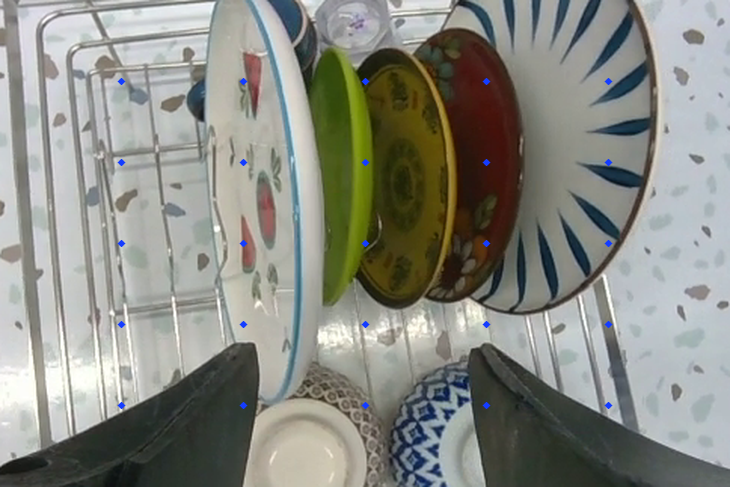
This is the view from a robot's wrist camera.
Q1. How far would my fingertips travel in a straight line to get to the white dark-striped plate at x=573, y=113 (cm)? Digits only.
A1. 22.2

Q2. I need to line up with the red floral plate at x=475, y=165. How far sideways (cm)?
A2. right 6.3

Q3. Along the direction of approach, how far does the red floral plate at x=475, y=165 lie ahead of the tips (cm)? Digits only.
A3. 18.5

